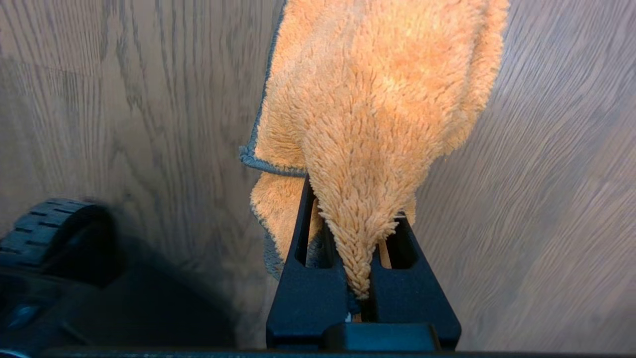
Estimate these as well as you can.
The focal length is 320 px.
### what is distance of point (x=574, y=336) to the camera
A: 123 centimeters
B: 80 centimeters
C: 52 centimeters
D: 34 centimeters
C: 52 centimeters

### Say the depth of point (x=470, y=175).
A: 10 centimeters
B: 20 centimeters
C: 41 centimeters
C: 41 centimeters

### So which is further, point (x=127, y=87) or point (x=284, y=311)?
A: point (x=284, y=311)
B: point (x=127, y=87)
B: point (x=127, y=87)

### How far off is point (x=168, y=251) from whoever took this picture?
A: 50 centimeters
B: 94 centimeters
A: 50 centimeters

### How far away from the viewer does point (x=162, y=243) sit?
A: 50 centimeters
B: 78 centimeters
A: 50 centimeters

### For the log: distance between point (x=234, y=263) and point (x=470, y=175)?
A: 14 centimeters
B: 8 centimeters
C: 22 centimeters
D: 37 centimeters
D: 37 centimeters

